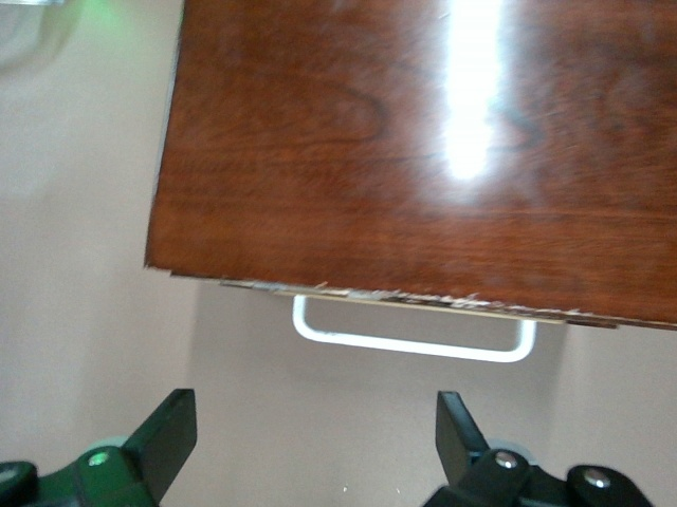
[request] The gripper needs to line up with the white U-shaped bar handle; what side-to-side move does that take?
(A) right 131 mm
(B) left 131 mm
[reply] A
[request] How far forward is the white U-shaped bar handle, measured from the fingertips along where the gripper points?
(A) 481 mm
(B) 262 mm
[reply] B
